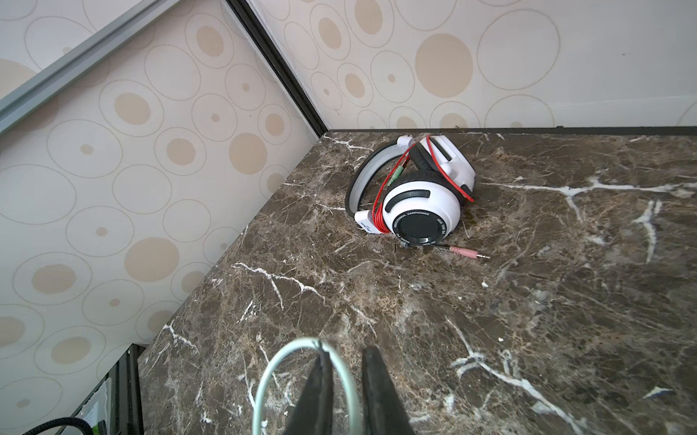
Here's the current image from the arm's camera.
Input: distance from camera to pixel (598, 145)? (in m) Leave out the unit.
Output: 0.320
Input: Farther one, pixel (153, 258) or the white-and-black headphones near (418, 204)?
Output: pixel (153, 258)
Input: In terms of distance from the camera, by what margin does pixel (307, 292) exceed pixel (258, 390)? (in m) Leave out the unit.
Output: 0.066
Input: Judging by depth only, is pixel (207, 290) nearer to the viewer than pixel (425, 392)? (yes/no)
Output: No
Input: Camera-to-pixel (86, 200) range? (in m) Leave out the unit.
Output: 0.514
